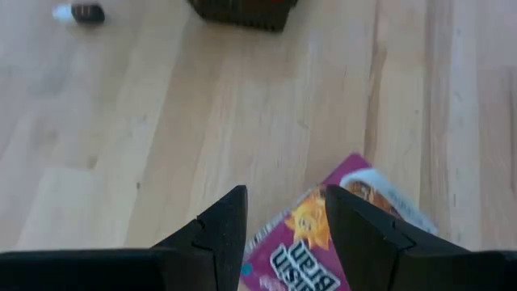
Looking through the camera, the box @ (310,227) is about seventeen centimetres away.
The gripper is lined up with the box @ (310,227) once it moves two centimetres right and five centimetres down.
